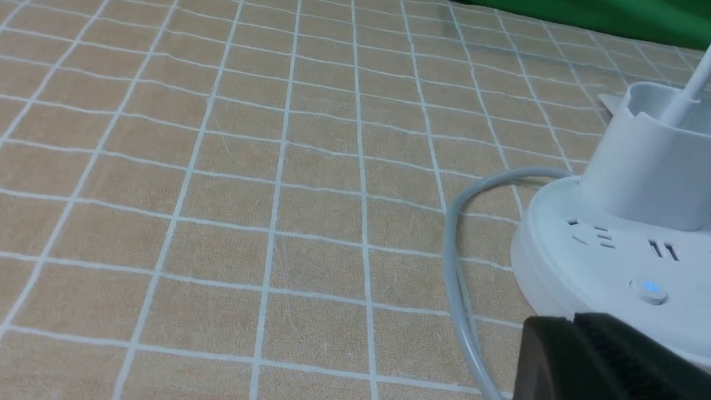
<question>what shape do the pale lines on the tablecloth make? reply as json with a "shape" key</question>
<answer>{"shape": "grid"}</answer>
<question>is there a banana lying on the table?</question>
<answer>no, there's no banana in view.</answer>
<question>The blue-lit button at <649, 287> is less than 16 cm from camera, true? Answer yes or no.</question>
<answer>No</answer>
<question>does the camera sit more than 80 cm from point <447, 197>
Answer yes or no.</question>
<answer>No</answer>
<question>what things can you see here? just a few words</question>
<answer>white device with a round base, grey cable, checked tablecloth, dark gripper tip, something green</answer>
